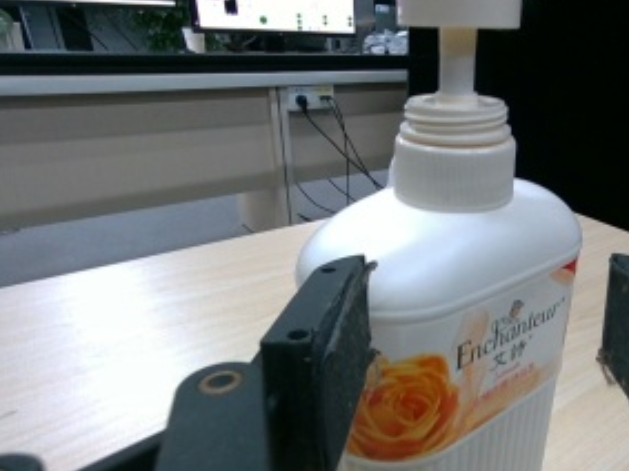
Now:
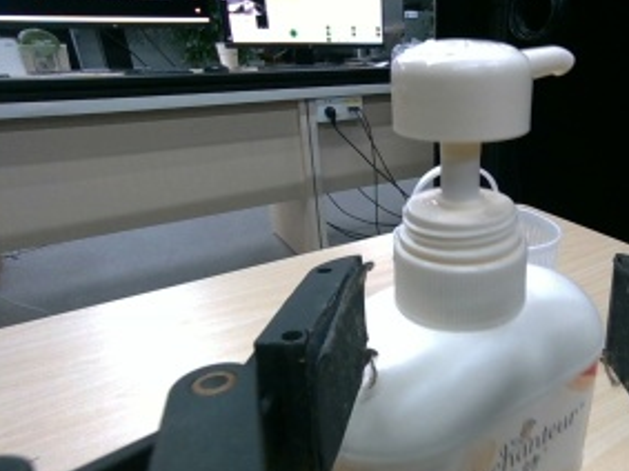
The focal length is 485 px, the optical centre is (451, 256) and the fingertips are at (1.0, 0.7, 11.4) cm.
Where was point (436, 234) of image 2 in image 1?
[435, 120]
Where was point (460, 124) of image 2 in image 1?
[460, 9]
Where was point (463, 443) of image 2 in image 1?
[460, 308]
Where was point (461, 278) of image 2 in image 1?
[458, 160]
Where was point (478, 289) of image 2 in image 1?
[473, 172]
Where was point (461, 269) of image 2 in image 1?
[458, 152]
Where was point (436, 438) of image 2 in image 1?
[437, 300]
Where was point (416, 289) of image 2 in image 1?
[416, 174]
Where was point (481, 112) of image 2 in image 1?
out of view
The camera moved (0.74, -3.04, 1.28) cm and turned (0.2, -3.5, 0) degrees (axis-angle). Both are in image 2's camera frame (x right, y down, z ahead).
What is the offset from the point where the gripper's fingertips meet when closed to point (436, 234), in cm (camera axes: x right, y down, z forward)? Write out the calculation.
Same point in image 1: (435, 120)
Lens distortion: small
Corrected for the turn = (435, 120) rotated by (-0.2, 3.5, 0) degrees = (465, 122)
Disparity in y = 122 - 234 = -112 px
Pixels from centre = 122 - 256 = -134 px
Depth = (focal length * move down - pixels from centre * move ahead) / disparity = (485 * (-3.04) - (-134) * 1.28) / (-112) = (-1474.4 - (-171.52)) / (-112) = -1302.88 / (-112) = 11.6 cm
Right of the camera = (x - centre x) * depth / focal length = (436 - 451) * 11.6 / 485 = -0.4 cm
Down from the camera = (y - centre y) * depth / focal length = (234 - 256) * 11.6 / 485 = -0.5 cm
From the fingertips = (right, down, depth) - fingertips = (-0.4, -0.5, 11.6) - (1.0, 0.7, 11.4) = (-1.4, -1.2, 0.2) cm
If I closed now, would that point be between the fingertips? maybe
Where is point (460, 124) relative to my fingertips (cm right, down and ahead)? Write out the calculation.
Same point in image 1: (460, 9)
Lens distortion: small
Corrected for the turn = (460, 9) rotated by (-0.2, 3.5, 0) degrees = (490, 10)
Disparity in y = 10 - 124 = -114 px
Pixels from centre = 10 - 256 = -246 px
Depth = (focal length * move down - pixels from centre * move ahead) / disparity = (485 * (-3.04) - (-246) * 1.28) / (-114) = (-1474.4 - (-314.88)) / (-114) = -1159.52 / (-114) = 10.2 cm
Right of the camera = (x - centre x) * depth / focal length = (460 - 451) * 10.2 / 485 = 0.2 cm
Down from the camera = (y - centre y) * depth / focal length = (124 - 256) * 10.2 / 485 = -2.8 cm
From the fingertips = (right, down, depth) - fingertips = (0.2, -2.8, 10.2) - (1.0, 0.7, 11.4) = (-0.8, -3.5, -1.2) cm
If I closed now, would that point be between the fingertips? no
